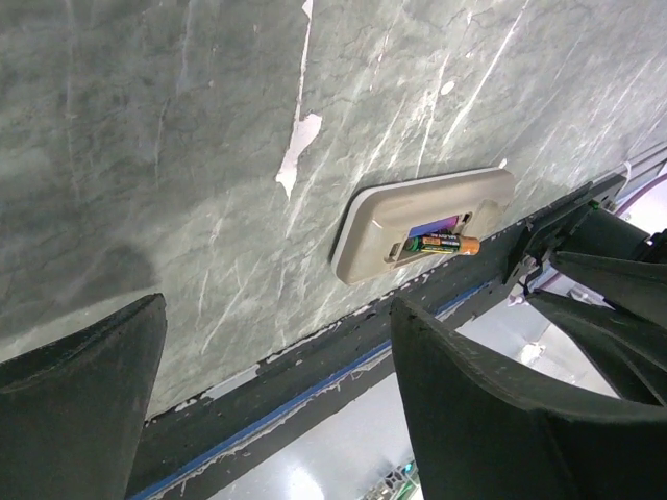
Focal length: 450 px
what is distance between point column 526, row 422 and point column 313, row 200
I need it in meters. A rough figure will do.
Around 0.14m.
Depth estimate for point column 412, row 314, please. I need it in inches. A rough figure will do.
Around 5in.
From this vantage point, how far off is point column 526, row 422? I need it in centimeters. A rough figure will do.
Around 6cm.
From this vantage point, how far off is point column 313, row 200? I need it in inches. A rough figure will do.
Around 7in.
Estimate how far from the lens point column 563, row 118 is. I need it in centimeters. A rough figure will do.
Around 32cm.
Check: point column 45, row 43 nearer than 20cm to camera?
Yes.
